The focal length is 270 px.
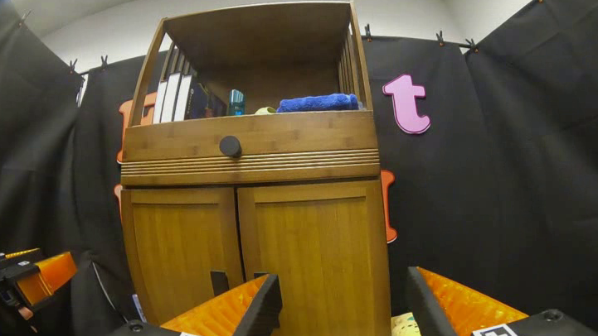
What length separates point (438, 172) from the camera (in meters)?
0.88

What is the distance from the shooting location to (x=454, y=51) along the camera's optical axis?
981 mm

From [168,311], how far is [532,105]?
1.36 meters

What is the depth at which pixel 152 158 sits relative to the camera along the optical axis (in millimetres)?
514

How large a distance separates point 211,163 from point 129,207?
0.24 metres

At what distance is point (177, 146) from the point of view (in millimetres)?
516

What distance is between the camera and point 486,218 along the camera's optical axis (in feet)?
2.65

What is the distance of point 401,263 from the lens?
847 millimetres

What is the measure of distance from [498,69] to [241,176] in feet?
3.74

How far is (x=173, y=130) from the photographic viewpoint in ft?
1.72

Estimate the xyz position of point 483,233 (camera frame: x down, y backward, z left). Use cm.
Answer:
(29.2, -79.8, -68.1)

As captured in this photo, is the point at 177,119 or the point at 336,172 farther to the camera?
the point at 177,119

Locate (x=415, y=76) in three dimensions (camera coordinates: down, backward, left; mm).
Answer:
(-432, -962, -474)

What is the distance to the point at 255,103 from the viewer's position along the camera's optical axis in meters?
0.91

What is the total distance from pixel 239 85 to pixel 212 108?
0.735 ft

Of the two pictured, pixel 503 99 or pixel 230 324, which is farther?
pixel 503 99

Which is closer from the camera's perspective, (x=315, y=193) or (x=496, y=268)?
(x=315, y=193)
